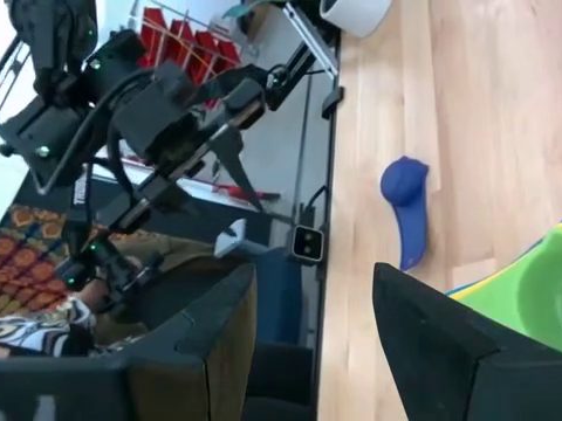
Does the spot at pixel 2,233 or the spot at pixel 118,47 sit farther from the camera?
The spot at pixel 2,233, I'd say.
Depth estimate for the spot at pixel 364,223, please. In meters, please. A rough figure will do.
0.5 metres.
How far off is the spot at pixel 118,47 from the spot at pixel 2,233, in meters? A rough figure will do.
Somewhere around 2.3 metres.
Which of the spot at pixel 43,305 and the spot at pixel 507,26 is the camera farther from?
The spot at pixel 43,305 is the farther one.
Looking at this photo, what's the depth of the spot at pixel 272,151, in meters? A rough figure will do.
The depth is 3.5 metres.
